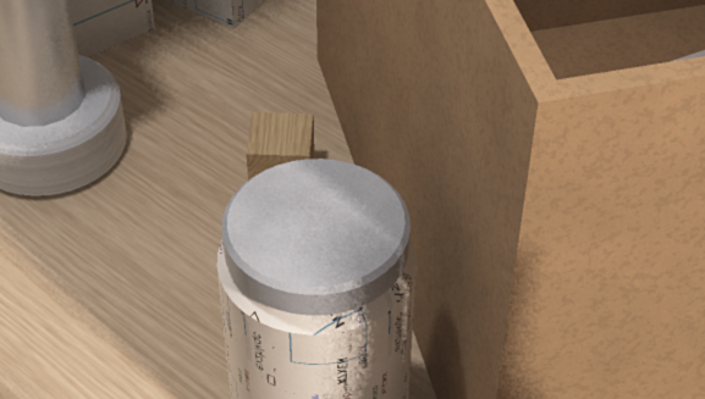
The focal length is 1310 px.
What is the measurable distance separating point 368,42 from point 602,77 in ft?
0.72

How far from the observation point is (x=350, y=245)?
460 millimetres

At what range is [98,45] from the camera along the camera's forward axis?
729 millimetres

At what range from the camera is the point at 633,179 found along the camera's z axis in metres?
0.40

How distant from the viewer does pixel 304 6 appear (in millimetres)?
764

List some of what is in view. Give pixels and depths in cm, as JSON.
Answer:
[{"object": "jar", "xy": [318, 320], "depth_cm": 45.7}]

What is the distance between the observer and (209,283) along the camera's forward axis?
61.2 cm

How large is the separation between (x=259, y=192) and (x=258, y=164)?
0.16 m

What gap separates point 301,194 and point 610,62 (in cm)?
30.2

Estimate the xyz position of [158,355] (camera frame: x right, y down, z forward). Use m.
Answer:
(-0.087, 0.070, 0.581)

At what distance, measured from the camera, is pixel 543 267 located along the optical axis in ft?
1.38

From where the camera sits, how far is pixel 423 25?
482mm

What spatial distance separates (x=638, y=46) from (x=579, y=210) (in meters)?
0.35

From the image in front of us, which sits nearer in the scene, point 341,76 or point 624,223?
point 624,223

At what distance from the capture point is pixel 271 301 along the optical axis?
45.4 cm

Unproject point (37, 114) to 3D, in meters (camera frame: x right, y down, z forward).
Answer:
(-0.153, -0.042, 0.632)
